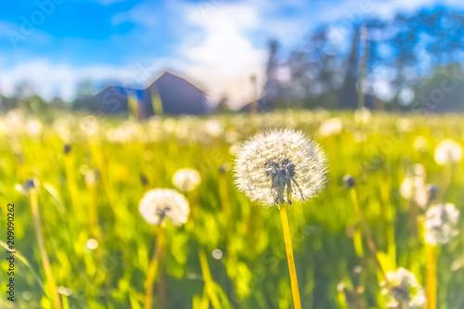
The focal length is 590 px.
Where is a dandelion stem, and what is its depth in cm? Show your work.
Pixel: (367, 234)
Edges: (351, 188), (389, 289)
Size in the image = sqrt((389 - 351)**2 + (289 - 188)**2) = 108 px
Real size ~ 10.0 cm
Distance from the camera = focal length * real size / size in the image = 590 * 10.0 / 108 = 54.6 cm
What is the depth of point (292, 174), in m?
0.454
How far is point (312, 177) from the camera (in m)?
0.458
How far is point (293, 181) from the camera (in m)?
0.454
